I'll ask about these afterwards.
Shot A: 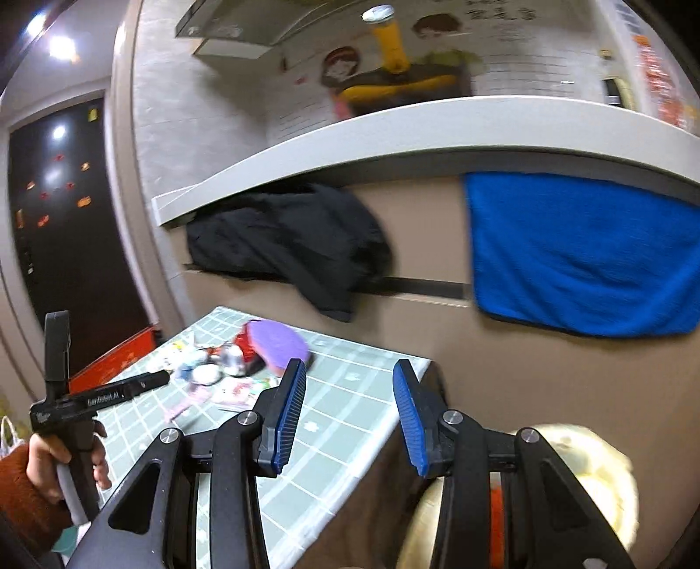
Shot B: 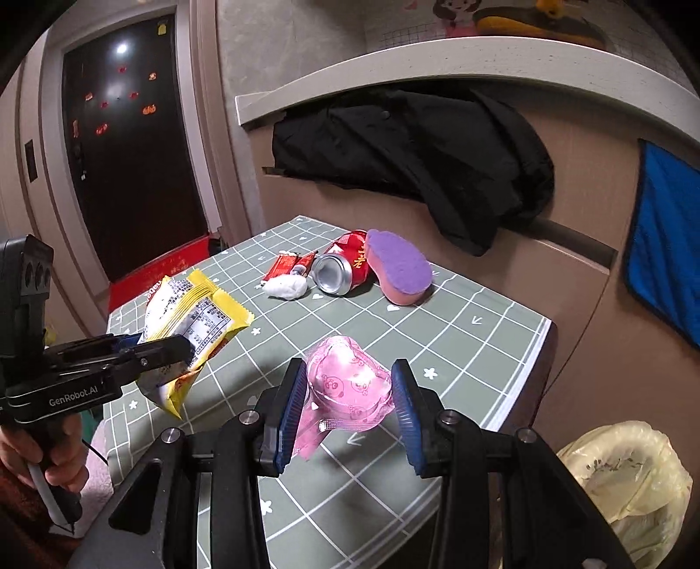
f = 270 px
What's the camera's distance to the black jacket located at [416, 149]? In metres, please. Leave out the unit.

0.325

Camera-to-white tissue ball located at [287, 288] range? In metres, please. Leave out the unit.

0.366

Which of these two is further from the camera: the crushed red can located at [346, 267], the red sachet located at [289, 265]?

red sachet

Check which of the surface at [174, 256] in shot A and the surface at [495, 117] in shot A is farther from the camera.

surface at [174, 256] in shot A

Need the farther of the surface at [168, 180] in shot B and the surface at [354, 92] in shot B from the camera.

surface at [168, 180] in shot B

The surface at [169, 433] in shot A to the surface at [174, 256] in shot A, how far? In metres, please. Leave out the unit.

0.979

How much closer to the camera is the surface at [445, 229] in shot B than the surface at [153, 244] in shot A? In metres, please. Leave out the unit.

0.410

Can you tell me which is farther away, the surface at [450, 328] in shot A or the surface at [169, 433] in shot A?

surface at [450, 328] in shot A

